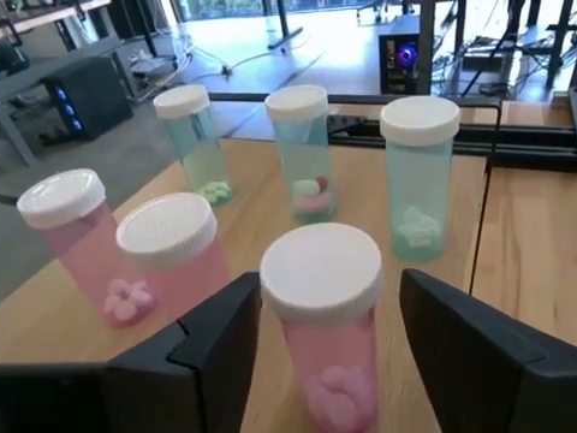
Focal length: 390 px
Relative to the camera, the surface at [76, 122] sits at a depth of 113 inches.
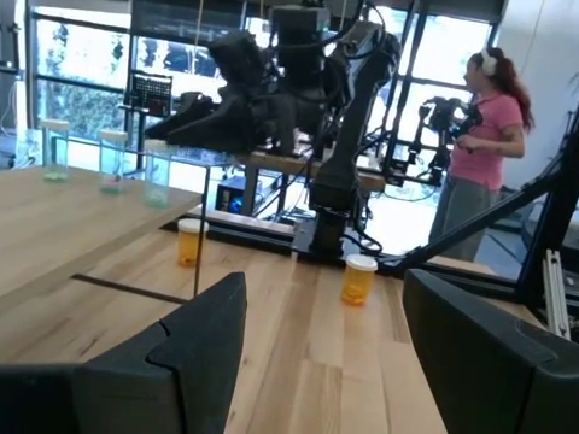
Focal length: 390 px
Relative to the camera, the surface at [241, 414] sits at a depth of 13 inches.
